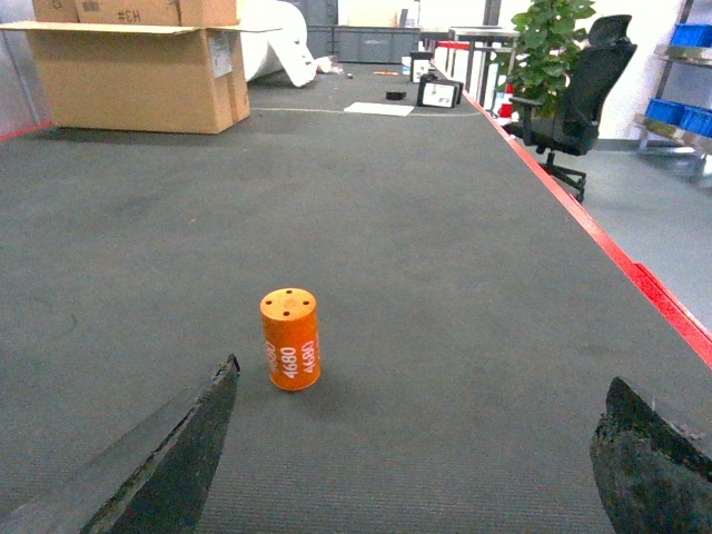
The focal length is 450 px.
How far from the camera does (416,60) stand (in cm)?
209.3

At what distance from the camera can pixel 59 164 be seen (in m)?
0.937

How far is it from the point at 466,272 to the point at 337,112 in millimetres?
1029

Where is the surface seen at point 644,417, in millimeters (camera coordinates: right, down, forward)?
(53, 27, 84)

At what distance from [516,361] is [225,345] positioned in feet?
0.943

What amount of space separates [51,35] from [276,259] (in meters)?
0.965

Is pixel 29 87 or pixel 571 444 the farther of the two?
pixel 29 87

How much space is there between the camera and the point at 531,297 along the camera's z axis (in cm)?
53.7

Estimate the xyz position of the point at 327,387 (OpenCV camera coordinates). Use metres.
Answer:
(-0.032, 0.099, 0.400)

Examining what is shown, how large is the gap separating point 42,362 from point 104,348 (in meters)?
0.051

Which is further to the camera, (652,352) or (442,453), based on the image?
(652,352)

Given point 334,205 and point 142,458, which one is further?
point 334,205

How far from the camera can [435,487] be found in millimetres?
322

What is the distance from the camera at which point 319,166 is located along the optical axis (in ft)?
3.148

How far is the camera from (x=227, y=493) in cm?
31.5

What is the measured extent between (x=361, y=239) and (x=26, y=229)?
1.647ft

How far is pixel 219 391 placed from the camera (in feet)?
0.304

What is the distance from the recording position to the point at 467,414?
0.379 meters

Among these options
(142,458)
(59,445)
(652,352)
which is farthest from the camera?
(652,352)

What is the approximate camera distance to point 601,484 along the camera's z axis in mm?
106

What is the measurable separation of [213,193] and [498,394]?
0.628m

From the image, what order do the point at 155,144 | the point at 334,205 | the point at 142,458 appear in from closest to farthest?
the point at 142,458 < the point at 334,205 < the point at 155,144

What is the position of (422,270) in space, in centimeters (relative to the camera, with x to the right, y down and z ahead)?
(7.6, -0.8, 58.4)
